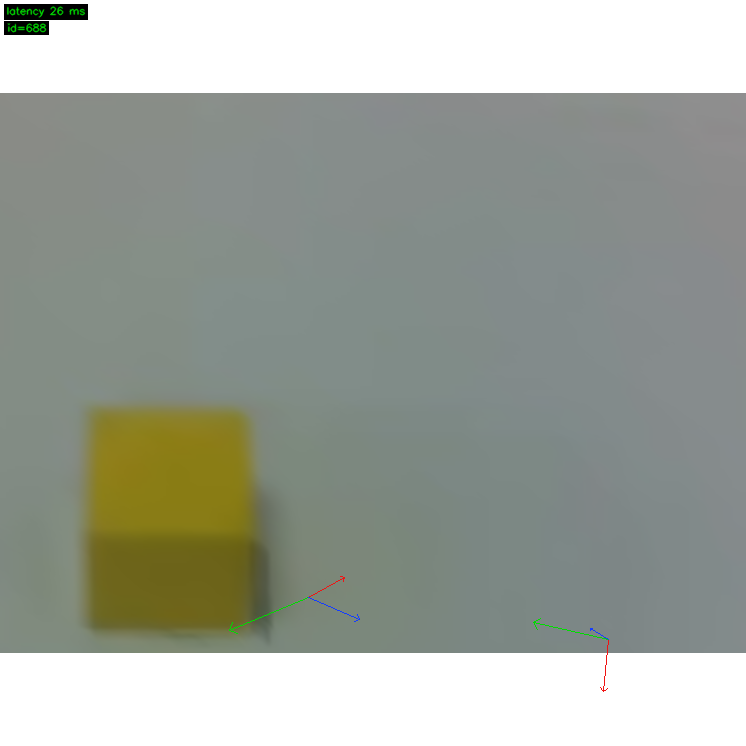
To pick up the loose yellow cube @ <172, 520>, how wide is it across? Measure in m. around 0.033 m
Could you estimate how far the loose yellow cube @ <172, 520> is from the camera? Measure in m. around 0.340 m
